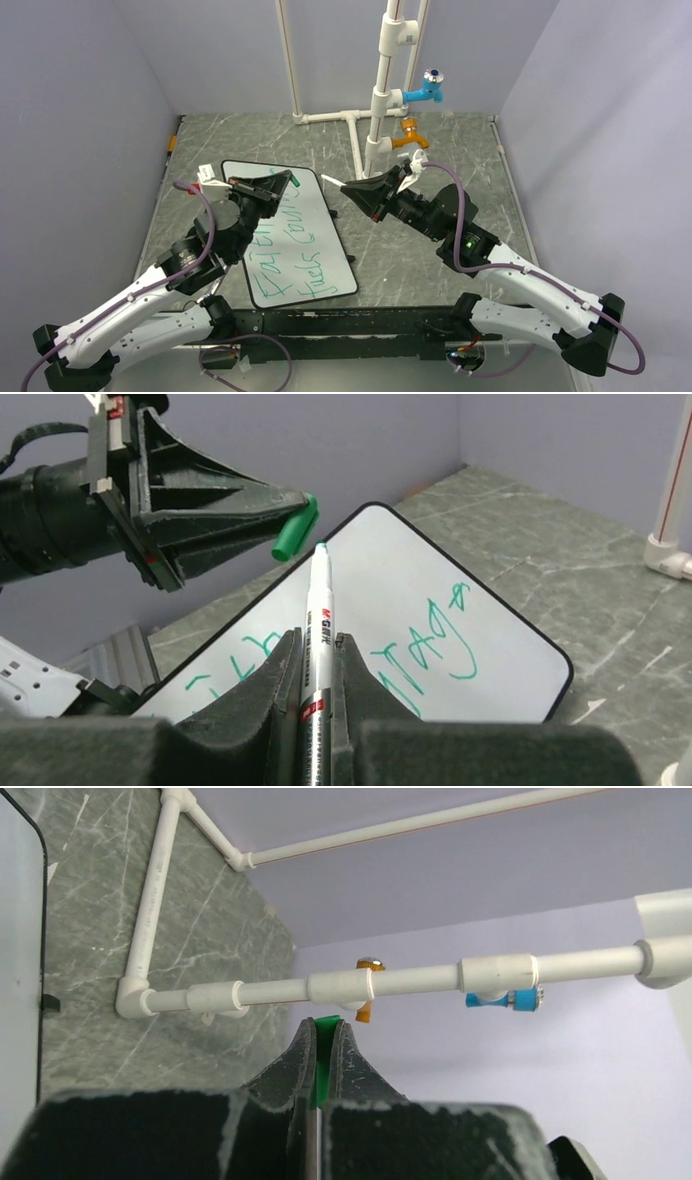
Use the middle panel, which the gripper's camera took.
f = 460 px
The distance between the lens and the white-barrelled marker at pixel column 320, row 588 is 16.1 centimeters.
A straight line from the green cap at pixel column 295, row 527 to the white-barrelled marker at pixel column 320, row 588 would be 8.8 centimeters long.
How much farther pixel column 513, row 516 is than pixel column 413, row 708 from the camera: 33.5 centimeters.
